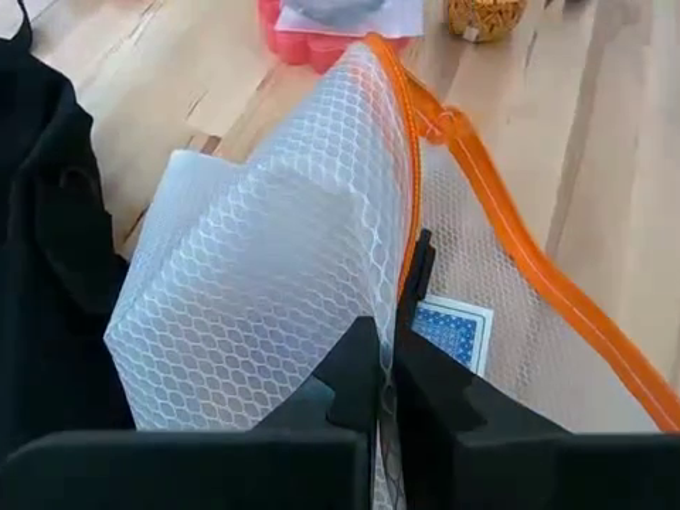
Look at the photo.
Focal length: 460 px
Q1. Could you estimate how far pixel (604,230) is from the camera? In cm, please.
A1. 27.7cm

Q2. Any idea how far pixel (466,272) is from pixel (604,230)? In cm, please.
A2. 9.2cm

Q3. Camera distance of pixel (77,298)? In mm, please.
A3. 210mm

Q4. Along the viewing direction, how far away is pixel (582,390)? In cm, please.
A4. 23.1cm

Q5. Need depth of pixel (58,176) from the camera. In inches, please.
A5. 9.2in

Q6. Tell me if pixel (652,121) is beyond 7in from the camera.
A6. yes

